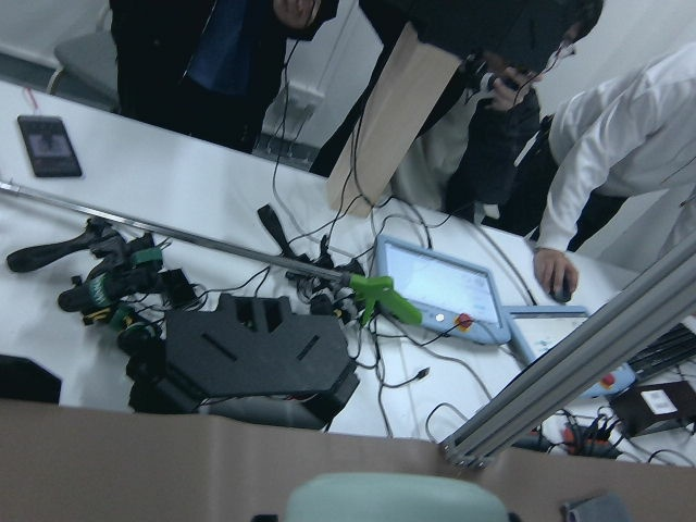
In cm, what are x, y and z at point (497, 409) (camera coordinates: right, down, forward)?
(17.9, 17.5, 61.0)

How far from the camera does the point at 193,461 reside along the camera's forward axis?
534 millimetres

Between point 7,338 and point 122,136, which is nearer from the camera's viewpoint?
point 7,338

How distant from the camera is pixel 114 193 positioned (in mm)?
895

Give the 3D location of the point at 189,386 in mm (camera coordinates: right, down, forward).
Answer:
(-181, 140, 577)

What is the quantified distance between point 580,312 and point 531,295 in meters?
0.123

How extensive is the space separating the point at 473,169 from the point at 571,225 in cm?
35.4

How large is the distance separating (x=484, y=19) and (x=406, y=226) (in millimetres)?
478

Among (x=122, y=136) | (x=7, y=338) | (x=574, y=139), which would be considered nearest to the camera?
(x=7, y=338)

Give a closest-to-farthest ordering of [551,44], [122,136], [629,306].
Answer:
[629,306]
[551,44]
[122,136]

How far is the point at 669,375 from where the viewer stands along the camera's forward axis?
1.228m

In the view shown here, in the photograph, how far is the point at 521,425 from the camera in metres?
0.606

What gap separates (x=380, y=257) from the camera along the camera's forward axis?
1.035m

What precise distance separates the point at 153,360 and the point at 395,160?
0.641 meters

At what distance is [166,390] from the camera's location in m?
0.563

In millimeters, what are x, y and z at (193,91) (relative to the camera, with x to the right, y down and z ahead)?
(-380, -420, 1235)

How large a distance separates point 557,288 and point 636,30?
159.9 cm

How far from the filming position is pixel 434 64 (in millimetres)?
908

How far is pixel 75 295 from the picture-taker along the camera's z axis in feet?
2.119

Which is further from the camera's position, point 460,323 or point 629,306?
point 460,323

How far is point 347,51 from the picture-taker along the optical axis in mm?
2205

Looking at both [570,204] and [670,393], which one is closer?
[670,393]

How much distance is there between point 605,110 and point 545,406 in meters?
1.104
